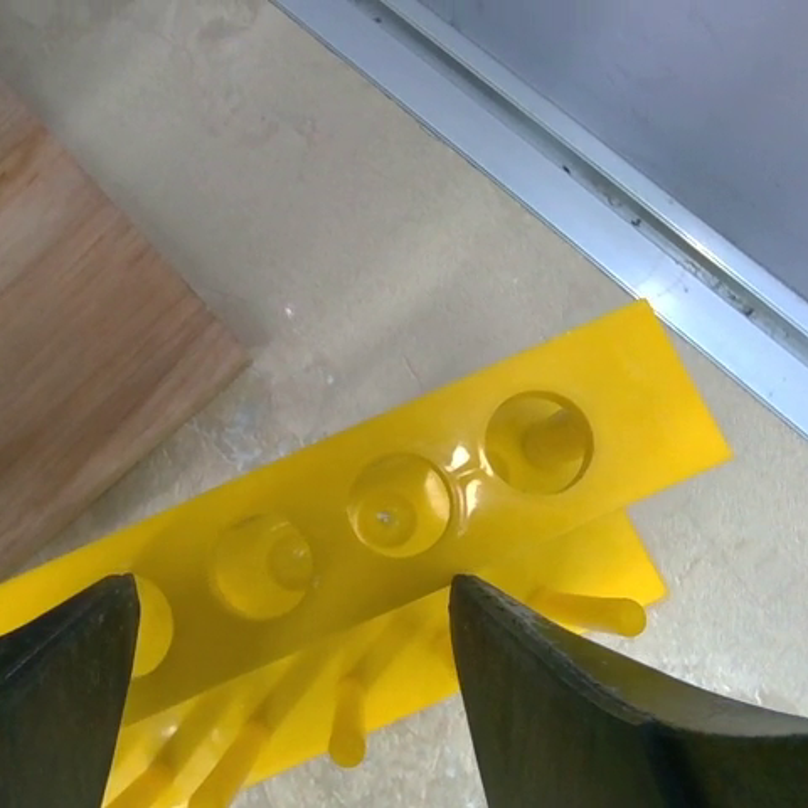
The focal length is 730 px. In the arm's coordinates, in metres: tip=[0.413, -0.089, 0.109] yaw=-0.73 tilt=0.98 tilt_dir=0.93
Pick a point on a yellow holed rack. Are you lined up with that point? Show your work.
Yellow holed rack: pixel (297, 568)
Where the gripper would land if lowered vertically: (292, 592)
Offset right in the picture ≈ 0.001 m
Offset up in the picture ≈ 0.005 m
Picture right, in the arm's axes = (cos(yaw), sin(yaw)) = (cos(-0.73), sin(-0.73)) = (0.745, -0.667)
Picture up, in the arm's axes = (-sin(yaw), cos(yaw)) = (0.667, 0.745)
Move = offset right * picture right + offset up * picture up = 0.001 * (0.745, -0.667) + 0.005 * (0.667, 0.745) = (0.004, 0.003) m
Goal = tip + move = (0.413, -0.089) + (0.004, 0.003) = (0.417, -0.086) m
Length of the move = sqrt(0.004^2 + 0.003^2) = 0.005 m
Lined up (within 0.02 m)? 0.005 < 0.02, so yes
